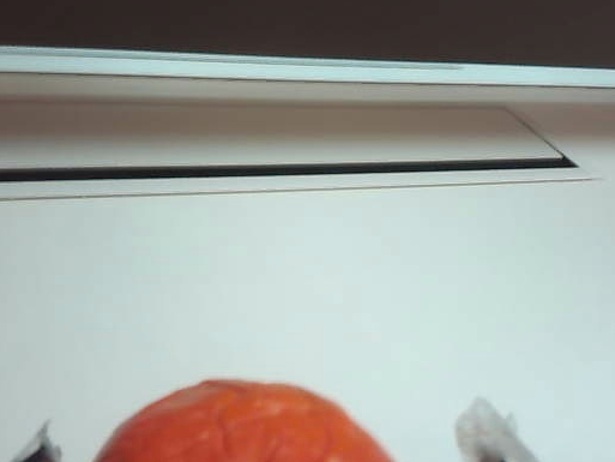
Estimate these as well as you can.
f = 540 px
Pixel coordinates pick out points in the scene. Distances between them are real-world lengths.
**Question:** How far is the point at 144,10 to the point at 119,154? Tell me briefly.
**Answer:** Roughly 11.5 centimetres.

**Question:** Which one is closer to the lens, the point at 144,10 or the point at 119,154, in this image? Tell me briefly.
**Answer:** The point at 119,154.

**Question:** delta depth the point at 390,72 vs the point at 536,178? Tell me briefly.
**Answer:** by 9.6 centimetres

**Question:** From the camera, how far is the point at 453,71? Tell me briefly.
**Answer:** About 45.0 centimetres.

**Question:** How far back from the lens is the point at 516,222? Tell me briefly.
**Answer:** 29.6 centimetres, roughly.

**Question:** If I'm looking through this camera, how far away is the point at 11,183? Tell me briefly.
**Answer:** The camera is 26.9 centimetres from the point at 11,183.

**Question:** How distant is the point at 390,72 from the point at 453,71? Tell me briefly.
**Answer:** I'd say 5.6 centimetres.

